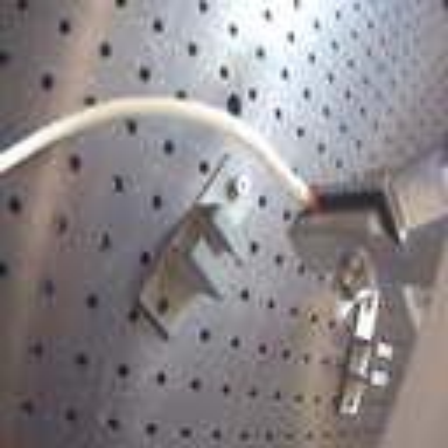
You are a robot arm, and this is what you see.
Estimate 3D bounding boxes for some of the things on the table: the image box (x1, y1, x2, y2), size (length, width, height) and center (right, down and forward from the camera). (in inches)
gray metal bracket: [140, 158, 252, 336]; [3.4, 1.2, 1.1]; [-0.3, 0.4, 8.2] in

